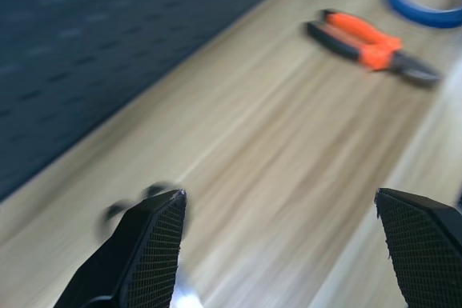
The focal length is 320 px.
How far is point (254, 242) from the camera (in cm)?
23.6
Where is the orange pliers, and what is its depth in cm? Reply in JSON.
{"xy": [344, 33], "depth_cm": 35.5}
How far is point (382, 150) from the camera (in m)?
0.279
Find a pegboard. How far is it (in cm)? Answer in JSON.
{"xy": [90, 61], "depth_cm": 23.7}
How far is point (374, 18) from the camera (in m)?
0.371
